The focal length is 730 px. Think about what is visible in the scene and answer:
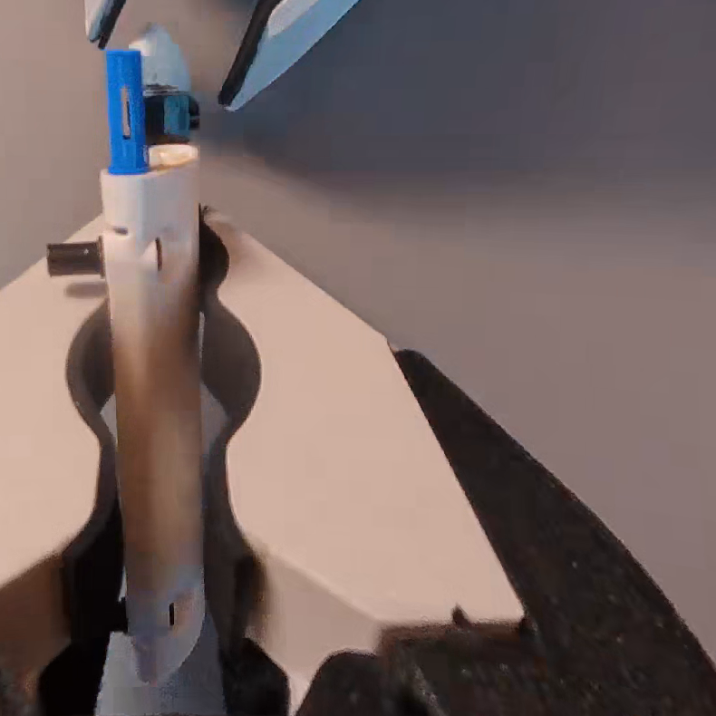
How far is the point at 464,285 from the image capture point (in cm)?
20.6

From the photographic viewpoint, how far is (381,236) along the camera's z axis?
198 mm

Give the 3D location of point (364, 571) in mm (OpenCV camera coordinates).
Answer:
(0, 20, 73)

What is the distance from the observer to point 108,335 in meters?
0.100

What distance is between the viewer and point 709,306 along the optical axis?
0.773ft

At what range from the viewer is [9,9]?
0.530 feet

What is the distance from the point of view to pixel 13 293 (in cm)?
9.6

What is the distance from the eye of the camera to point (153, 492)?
4.35 inches

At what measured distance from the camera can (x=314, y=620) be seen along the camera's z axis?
7.1cm

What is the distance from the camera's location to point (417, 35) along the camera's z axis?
0.682 ft
